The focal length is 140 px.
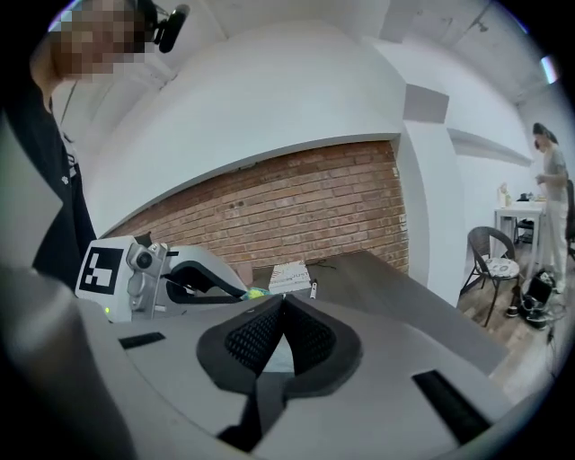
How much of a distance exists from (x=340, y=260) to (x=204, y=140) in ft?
3.741

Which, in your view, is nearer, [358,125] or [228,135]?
[358,125]

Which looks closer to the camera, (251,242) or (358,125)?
(358,125)

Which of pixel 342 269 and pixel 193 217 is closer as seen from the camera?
pixel 342 269

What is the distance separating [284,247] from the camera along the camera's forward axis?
86.2cm

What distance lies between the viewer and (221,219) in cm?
91.1

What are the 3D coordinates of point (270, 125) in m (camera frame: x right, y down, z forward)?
(-0.083, -0.588, 0.664)

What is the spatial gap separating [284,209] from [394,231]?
743mm

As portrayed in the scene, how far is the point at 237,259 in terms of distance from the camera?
3.012 ft

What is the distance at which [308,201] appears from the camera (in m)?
0.816

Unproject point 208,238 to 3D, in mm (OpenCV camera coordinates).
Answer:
(-575, 78, 940)

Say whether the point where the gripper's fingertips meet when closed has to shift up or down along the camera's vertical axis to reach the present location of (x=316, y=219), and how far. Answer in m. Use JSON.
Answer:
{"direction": "up", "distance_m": 0.106}

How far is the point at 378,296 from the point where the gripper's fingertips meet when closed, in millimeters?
428

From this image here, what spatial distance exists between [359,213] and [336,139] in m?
0.456

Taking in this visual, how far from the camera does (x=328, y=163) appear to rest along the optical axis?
0.775 metres

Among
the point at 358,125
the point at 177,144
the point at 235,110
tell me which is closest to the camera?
the point at 358,125

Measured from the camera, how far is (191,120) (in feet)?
2.399

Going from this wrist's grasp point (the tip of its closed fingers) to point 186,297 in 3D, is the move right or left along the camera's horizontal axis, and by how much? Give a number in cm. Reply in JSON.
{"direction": "left", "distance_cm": 9.3}

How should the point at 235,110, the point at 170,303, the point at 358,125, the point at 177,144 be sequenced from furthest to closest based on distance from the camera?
the point at 177,144, the point at 235,110, the point at 358,125, the point at 170,303

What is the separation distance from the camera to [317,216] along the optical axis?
816 mm

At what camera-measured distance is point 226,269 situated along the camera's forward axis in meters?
0.135

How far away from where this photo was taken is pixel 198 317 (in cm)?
5.8

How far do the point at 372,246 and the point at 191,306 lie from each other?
937 millimetres

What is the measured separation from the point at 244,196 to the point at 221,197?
0.184 meters

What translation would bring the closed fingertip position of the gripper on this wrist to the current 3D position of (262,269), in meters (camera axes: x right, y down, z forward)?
(-0.139, 0.210, 0.739)

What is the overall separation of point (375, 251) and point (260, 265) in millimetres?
770

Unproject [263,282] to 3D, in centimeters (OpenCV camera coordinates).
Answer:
(-11.1, 27.8, 66.2)
